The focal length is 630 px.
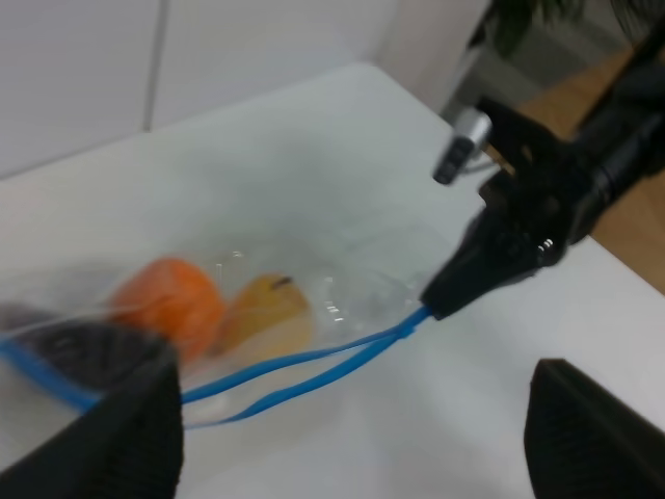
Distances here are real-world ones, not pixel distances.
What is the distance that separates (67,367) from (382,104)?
533mm

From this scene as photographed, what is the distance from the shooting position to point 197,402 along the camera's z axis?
0.471 metres

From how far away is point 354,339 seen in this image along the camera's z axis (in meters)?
0.558

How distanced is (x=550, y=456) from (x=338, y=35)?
0.745 m

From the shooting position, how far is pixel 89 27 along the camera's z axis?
0.518 m

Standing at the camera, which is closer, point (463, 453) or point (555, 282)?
point (463, 453)

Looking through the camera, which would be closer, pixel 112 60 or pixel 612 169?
pixel 612 169

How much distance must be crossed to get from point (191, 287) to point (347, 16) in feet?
1.455

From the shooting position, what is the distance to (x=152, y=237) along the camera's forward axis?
576 mm

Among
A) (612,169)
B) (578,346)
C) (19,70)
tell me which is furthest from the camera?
(578,346)

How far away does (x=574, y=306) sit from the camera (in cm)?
65.6

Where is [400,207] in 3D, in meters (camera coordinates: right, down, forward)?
(0.076, -0.042, 0.691)

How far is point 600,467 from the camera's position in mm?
93

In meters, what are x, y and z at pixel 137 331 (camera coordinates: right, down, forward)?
(-0.136, 0.060, 0.445)

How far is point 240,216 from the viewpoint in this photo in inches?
24.55

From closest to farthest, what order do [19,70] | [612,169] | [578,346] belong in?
[612,169], [19,70], [578,346]

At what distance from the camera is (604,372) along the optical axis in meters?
0.604

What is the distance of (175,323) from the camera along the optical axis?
461 millimetres

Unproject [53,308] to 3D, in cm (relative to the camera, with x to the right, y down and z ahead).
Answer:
(-21.1, 4.7, 48.5)

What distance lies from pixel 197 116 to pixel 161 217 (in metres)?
0.165

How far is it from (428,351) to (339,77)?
42.3 cm

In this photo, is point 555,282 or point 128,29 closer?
point 128,29

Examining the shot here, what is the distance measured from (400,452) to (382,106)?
469 mm
